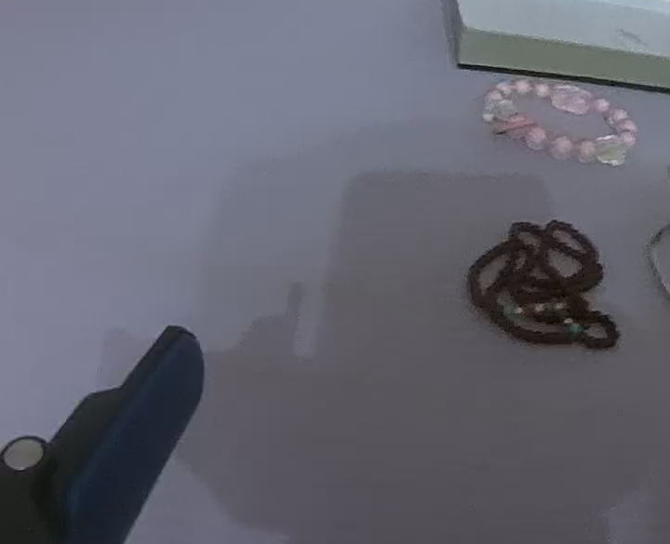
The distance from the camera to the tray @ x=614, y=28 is 0.396 m.
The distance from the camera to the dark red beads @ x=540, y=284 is 0.211 m.
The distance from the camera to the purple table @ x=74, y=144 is 0.277 m.
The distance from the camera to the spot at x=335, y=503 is 0.159 m.
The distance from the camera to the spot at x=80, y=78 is 0.324 m.
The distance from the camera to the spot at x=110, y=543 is 0.076 m.
